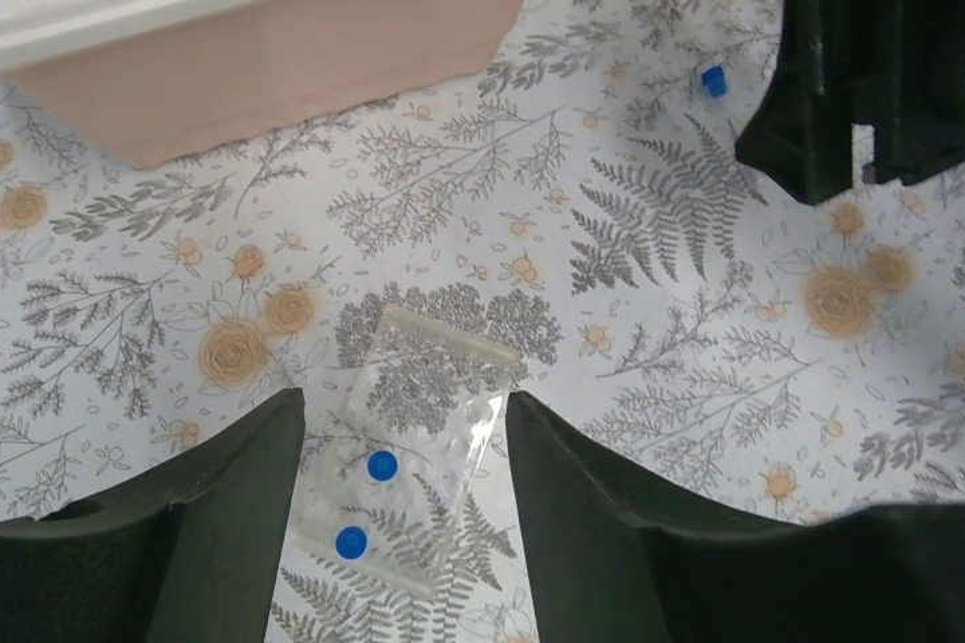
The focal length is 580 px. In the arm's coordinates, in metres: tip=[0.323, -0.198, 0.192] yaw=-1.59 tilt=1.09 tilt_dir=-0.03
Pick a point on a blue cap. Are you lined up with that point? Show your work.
Blue cap: pixel (350, 539)
Where the gripper would land if lowered straight down: (398, 431)
Gap right in the picture ~ -0.020 m
Gap up in the picture ~ -0.047 m
Picture right, in the arm's axes = (cos(yaw), sin(yaw)) = (cos(-1.59), sin(-1.59)) = (-0.019, -1.000)
Picture up, in the arm's axes = (-sin(yaw), cos(yaw)) = (1.000, -0.019)
Move = gap right * picture right + gap up * picture up = -0.020 * (-0.019, -1.000) + (-0.047) * (1.000, -0.019) = (-0.047, 0.021) m
Target = tip + move = (0.323, -0.198) + (-0.047, 0.021) = (0.276, -0.177) m
Length of the move = sqrt((-0.047)**2 + 0.021**2) = 0.051 m
Lined up (within 0.02 m)? 0.051 >= 0.02, so no
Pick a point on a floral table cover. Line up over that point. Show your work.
Floral table cover: pixel (90, 300)
Where the gripper would land if lowered straight down: (398, 431)
Gap right in the picture ~ -0.183 m
Gap up in the picture ~ 0.074 m
Picture right, in the arm's axes = (cos(yaw), sin(yaw)) = (cos(-1.59), sin(-1.59)) = (-0.019, -1.000)
Picture up, in the arm's axes = (-sin(yaw), cos(yaw)) = (1.000, -0.019)
Move = gap right * picture right + gap up * picture up = -0.183 * (-0.019, -1.000) + 0.074 * (1.000, -0.019) = (0.077, 0.182) m
Target = tip + move = (0.323, -0.198) + (0.077, 0.182) = (0.400, -0.016) m
Length of the move = sqrt(0.077**2 + 0.182**2) = 0.198 m
Lined up already (within 0.02 m)? 0.198 >= 0.02, so no
